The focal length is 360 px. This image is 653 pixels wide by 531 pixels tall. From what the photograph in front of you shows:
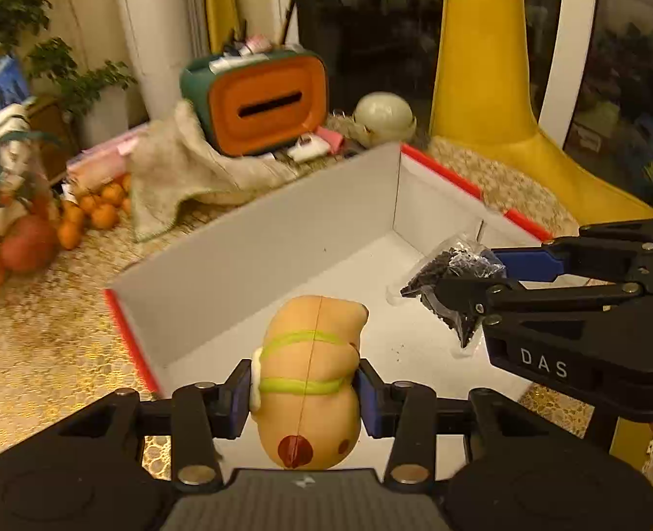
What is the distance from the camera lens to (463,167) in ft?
1.63

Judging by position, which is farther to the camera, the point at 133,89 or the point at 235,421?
the point at 133,89

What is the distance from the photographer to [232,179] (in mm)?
429

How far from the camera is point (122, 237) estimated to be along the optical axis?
40.8cm

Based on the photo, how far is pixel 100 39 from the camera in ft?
3.81

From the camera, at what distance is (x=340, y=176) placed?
0.29 meters

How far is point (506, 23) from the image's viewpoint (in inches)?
16.37

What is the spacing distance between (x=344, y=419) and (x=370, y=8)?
2.52 m

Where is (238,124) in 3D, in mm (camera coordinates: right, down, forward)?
(-116, -191, 454)

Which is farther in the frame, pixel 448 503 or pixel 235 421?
pixel 235 421

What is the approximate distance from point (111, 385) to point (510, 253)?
1.061 feet

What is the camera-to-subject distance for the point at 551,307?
107mm

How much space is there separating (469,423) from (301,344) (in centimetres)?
6.3

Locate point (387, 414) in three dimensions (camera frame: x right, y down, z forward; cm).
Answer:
(1.8, 4.2, 9.6)

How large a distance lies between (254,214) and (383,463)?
203 mm

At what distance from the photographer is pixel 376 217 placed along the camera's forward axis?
0.36 m

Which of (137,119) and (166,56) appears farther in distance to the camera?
(137,119)

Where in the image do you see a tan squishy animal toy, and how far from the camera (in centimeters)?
[315, 356], 12.2 centimeters
